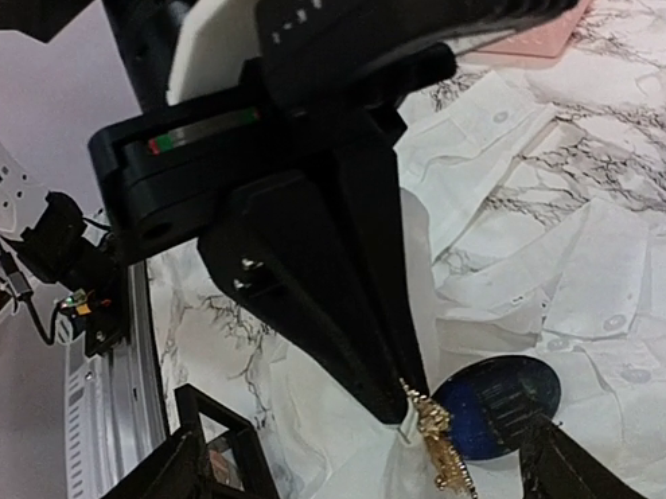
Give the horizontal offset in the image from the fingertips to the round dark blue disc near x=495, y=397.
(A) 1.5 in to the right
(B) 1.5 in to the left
A
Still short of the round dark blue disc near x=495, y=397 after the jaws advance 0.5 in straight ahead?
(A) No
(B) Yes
B
